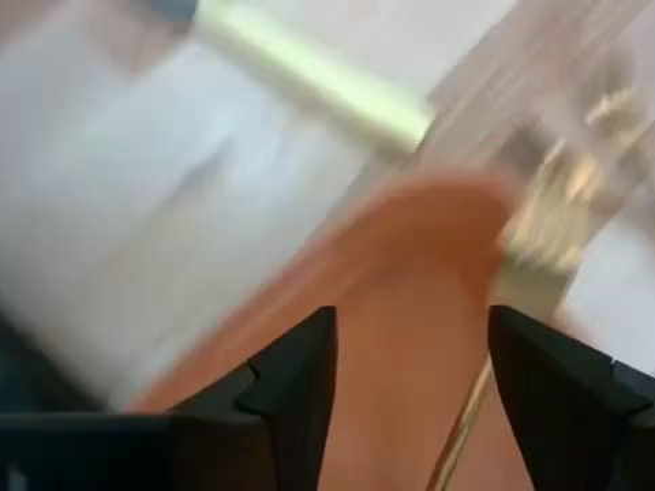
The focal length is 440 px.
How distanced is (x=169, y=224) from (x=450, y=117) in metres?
0.135

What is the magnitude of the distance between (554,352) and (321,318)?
0.048m

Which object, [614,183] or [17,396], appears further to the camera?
[614,183]

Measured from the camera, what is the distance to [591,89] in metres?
0.209

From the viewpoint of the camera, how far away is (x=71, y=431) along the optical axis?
0.121 feet

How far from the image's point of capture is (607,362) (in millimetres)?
70

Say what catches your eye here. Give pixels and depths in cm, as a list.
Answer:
- gold fork (532, 259): 19.8 cm

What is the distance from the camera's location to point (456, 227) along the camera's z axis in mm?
201

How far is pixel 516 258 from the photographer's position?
197 mm

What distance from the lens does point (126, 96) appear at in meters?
0.198

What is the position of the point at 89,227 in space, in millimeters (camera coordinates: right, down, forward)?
(-98, -8, 194)

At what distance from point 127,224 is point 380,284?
110mm

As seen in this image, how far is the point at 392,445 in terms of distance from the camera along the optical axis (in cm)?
19.1

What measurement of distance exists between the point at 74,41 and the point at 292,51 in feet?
0.300

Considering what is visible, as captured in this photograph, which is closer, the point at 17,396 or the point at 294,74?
the point at 17,396

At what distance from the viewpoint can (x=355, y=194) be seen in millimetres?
200

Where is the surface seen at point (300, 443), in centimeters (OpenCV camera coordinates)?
(-0.4, 3.2, 7.2)
